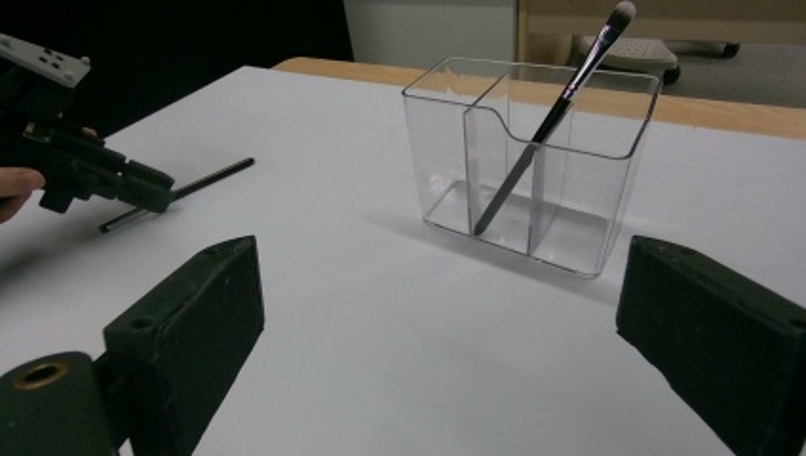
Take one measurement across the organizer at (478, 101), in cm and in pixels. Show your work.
Physical size ≈ 12.5 cm
Edge pixels: (408, 115), (631, 180)
Size in the image = √((631 - 408)² + (180 - 115)²) = 232 px
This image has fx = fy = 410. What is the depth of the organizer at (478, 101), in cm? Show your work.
Depth = focal length × physical size / size in the image = 410 × 12.5 / 232 = 22.1 cm
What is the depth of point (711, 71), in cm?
157.3
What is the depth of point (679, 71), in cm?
157.8
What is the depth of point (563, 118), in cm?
24.2
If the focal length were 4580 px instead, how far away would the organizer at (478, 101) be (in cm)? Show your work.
Depth = focal length × physical size / size in the image = 4580 × 12.5 / 232 = 246.8 cm
